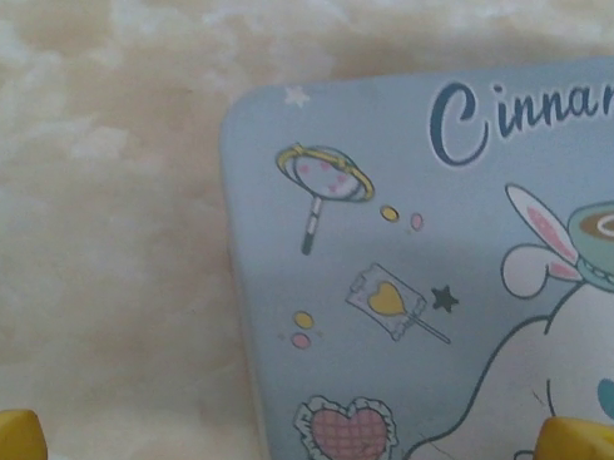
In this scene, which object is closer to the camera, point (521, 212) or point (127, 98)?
point (521, 212)

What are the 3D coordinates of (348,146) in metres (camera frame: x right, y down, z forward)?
(0.009, -0.019, 0.113)

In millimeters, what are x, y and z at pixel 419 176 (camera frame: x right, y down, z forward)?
(25, -12, 113)

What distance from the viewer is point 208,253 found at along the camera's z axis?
178 mm

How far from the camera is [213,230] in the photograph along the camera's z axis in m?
0.181

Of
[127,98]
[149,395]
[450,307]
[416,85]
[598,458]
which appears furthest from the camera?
[127,98]

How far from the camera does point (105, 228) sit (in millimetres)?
175

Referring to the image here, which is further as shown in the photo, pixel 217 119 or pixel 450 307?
pixel 217 119

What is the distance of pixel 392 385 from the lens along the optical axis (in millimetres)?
94

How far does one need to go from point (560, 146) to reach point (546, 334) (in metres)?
0.047

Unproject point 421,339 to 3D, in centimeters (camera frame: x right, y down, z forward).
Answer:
(2.3, 2.2, 9.8)

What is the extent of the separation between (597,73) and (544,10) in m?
0.138

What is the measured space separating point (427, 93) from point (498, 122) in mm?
18

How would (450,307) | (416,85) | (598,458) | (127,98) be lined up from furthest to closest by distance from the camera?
1. (127,98)
2. (416,85)
3. (450,307)
4. (598,458)

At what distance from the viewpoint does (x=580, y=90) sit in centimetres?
12.8

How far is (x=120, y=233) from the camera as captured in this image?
0.575 ft

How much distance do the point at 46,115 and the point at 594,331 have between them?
193 millimetres

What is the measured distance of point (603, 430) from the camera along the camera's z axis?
84mm

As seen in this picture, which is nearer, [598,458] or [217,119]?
[598,458]

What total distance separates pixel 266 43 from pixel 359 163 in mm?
125

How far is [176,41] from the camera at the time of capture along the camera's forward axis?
209 millimetres

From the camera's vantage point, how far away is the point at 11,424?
8.1 centimetres

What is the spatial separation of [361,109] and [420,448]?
0.243 ft
